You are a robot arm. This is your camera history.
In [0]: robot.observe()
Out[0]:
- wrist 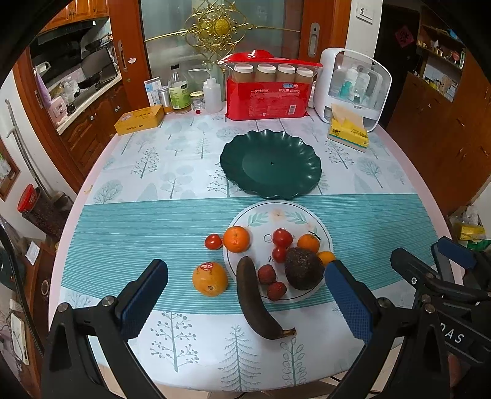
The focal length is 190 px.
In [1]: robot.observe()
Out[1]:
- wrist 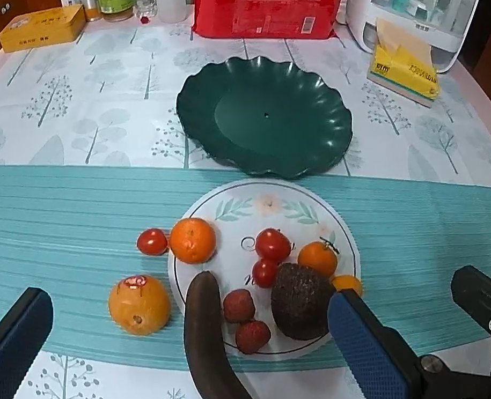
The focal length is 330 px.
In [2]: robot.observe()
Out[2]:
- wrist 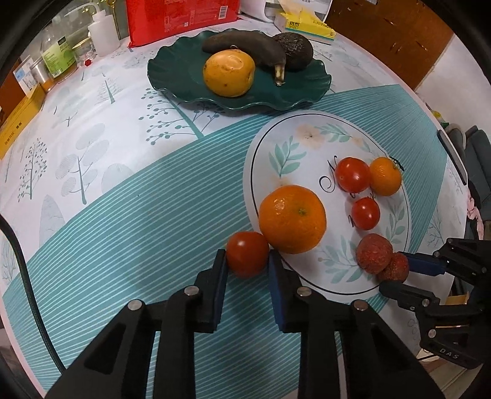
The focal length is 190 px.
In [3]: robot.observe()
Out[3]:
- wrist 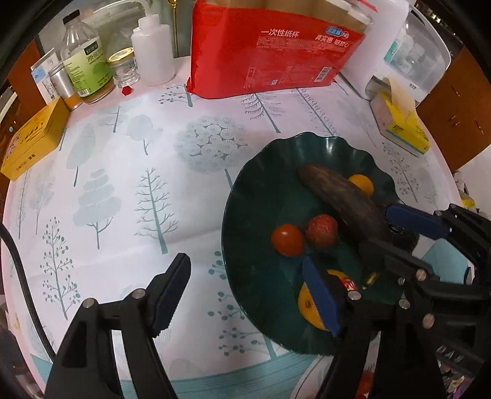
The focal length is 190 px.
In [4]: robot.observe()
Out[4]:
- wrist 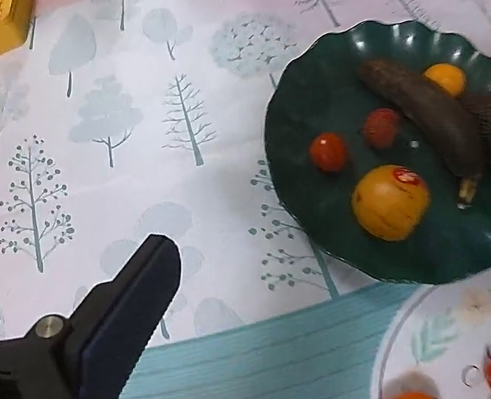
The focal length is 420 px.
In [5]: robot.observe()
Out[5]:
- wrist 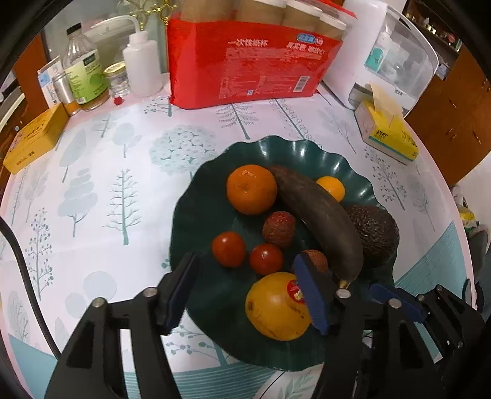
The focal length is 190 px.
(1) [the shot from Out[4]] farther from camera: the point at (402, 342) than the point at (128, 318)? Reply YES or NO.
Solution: YES
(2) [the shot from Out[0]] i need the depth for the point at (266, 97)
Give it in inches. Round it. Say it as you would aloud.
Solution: Twenty inches
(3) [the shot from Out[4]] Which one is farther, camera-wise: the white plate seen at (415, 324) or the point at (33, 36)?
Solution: The point at (33, 36)
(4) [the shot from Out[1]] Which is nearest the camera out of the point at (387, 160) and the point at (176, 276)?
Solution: The point at (176, 276)
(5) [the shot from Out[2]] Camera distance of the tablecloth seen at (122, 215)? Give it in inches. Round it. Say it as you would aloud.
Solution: Five inches
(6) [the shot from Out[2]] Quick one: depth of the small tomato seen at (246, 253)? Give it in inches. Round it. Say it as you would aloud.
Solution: Four inches
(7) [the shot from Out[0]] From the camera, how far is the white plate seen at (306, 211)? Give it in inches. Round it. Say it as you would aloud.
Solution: Fifteen inches
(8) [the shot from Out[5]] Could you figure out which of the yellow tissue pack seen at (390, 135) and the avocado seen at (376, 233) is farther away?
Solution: The yellow tissue pack
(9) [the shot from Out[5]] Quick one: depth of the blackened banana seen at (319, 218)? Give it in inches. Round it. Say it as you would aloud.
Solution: Six inches
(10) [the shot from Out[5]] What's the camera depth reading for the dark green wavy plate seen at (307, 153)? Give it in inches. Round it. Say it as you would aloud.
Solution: Eight inches
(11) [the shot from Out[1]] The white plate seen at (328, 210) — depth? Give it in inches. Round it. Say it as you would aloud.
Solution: Fifteen inches
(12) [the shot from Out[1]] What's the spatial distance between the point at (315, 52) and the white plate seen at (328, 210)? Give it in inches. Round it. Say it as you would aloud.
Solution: Fourteen inches
